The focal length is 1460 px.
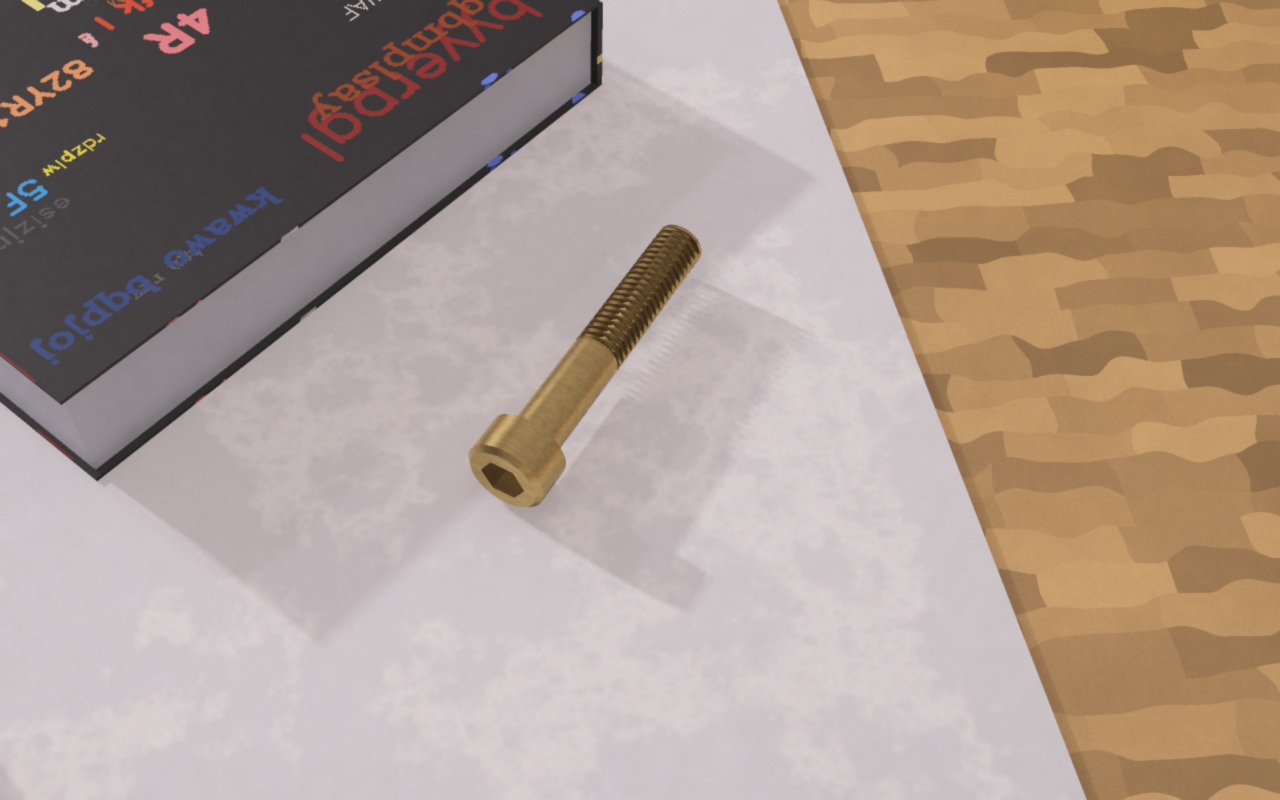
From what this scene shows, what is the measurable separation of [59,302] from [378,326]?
70 mm

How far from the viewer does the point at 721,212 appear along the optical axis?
1.211 feet

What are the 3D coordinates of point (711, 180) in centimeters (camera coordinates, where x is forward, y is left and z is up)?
(37.6, -1.8, 5.6)

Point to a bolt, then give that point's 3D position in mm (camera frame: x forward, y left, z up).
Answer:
(581, 376), at (317, 13, 5)

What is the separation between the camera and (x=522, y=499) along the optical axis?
308 mm

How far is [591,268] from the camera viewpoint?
35.6 centimetres

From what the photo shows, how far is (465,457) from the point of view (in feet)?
1.05

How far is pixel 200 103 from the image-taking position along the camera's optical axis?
34.7 centimetres

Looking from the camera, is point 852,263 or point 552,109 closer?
point 852,263

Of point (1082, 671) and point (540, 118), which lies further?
point (540, 118)

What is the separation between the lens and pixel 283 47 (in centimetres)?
36.0

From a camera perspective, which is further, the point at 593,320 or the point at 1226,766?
the point at 593,320

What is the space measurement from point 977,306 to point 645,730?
139mm

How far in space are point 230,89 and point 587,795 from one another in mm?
189

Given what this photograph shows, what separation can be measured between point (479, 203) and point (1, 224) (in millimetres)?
111

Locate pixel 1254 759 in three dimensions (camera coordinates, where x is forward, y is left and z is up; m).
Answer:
(0.284, -0.120, -0.070)

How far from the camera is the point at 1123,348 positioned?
0.35 metres

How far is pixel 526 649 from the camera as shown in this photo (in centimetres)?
29.2
